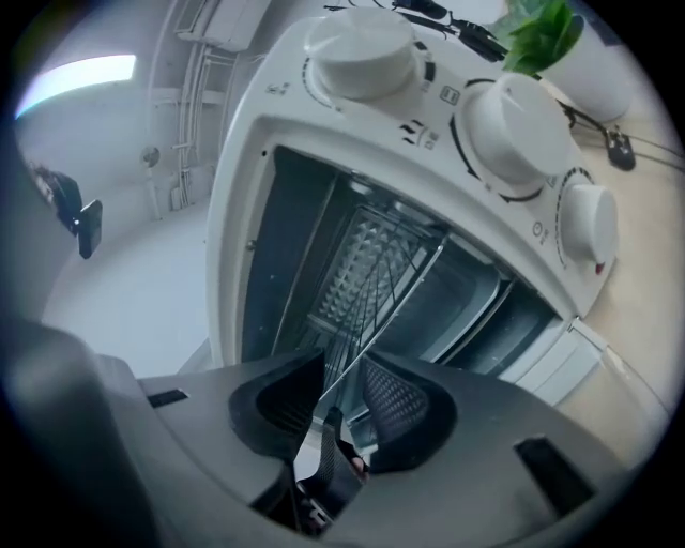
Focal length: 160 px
Q1. Does the surface at x=424, y=253 or the surface at x=297, y=156 sit farther from the camera?
A1. the surface at x=424, y=253

Q2. how far away is the surface at x=221, y=288 from the camera in this shot
A2. 9.2 centimeters

Q3. Distance between the surface at x=427, y=249 and the surface at x=237, y=272 please
A3. 27.9 centimeters

Q4. Determine whether the surface at x=427, y=249 is positioned farther from the camera than the surface at x=238, y=160.
A4. yes

Q5. Roughly how far is the surface at x=238, y=160 from the surface at x=310, y=176 in the actual scene?
A5. 4.9 centimeters

Q6. What is the depth value of the surface at x=310, y=176?
A6. 9.9 centimeters

